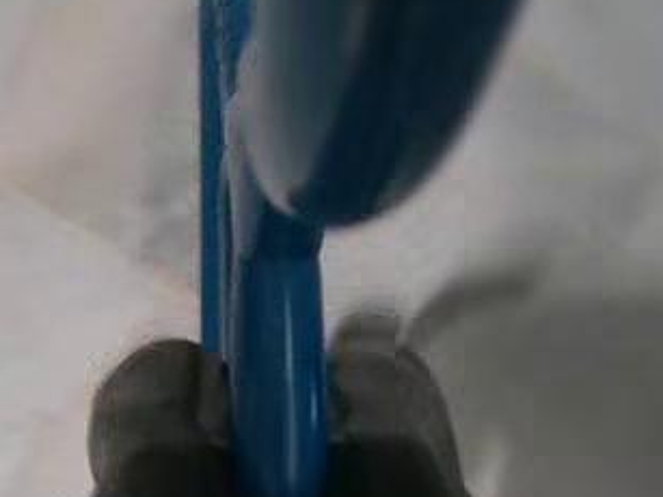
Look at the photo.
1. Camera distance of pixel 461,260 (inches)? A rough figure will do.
The camera sees pixel 461,260 at a depth of 25 in.
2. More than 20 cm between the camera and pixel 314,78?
Nope.
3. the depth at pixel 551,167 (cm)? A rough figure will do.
Pixel 551,167 is at a depth of 64 cm.
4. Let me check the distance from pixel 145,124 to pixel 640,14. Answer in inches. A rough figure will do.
The actual distance between pixel 145,124 and pixel 640,14 is close to 13 in.
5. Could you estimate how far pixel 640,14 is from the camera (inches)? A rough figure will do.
The z-distance from the camera to pixel 640,14 is 26 in.
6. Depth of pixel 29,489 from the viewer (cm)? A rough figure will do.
The camera sees pixel 29,489 at a depth of 60 cm.
